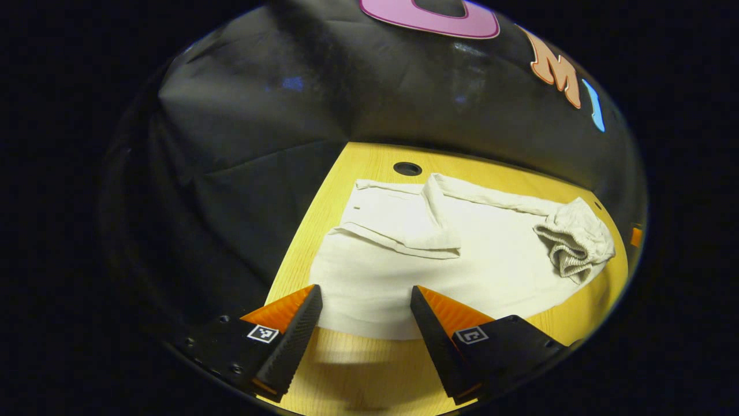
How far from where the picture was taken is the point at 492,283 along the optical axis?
172 millimetres

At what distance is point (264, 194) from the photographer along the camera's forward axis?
14.93 inches

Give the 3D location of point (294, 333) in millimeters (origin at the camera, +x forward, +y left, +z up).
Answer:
(77, 42, -78)

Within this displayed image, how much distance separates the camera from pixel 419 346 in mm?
125

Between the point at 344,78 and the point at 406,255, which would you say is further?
the point at 344,78

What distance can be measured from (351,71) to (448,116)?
0.223 metres

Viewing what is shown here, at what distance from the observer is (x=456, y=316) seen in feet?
0.294

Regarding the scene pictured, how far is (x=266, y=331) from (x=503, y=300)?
0.235 meters

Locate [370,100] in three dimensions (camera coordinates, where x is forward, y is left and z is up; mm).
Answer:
(309, -2, 255)

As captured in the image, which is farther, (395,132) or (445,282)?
(395,132)

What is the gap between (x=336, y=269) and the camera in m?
0.187

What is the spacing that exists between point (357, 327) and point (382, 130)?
1.314 feet

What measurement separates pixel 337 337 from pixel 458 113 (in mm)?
463

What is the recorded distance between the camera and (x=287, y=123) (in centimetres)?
30.4

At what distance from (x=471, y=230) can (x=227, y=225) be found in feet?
1.731

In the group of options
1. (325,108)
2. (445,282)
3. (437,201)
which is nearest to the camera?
(445,282)

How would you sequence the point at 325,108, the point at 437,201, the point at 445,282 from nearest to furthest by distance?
1. the point at 445,282
2. the point at 437,201
3. the point at 325,108

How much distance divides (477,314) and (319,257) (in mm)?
167

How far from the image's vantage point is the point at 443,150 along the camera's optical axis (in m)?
0.396

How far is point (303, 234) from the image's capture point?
226mm

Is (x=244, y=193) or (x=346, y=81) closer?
(x=346, y=81)

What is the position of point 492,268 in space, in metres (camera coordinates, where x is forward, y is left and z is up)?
(0.186, -0.156, -0.081)

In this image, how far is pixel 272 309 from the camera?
9.5 cm
